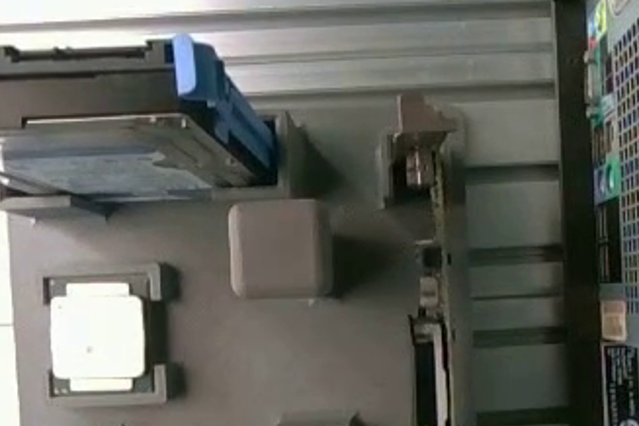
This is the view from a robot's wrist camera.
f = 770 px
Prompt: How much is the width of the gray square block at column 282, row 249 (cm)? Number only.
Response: 2.9

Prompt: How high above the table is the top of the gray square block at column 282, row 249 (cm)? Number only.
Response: 14.6

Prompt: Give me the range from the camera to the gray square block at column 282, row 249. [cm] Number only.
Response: 22.8

